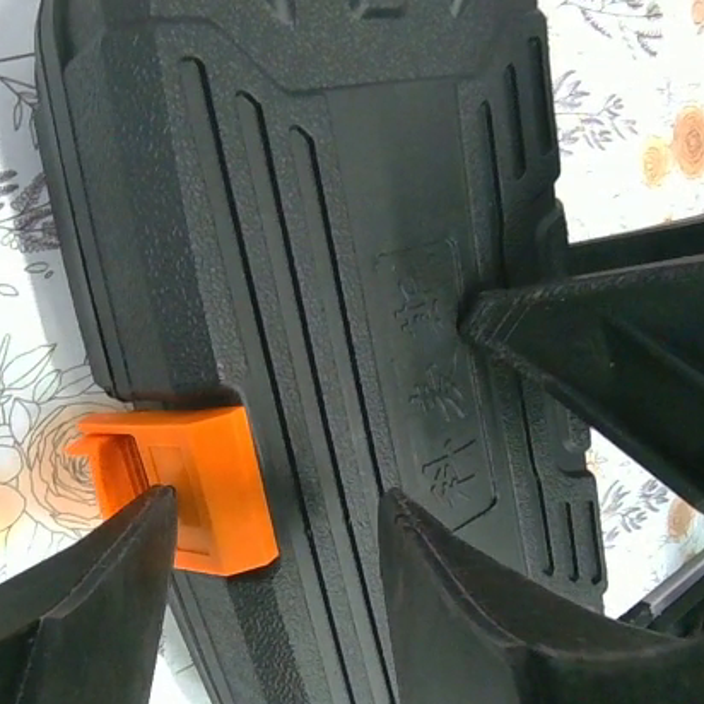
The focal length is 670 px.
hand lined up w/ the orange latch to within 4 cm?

Yes

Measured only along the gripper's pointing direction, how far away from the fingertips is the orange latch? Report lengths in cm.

0.5 cm

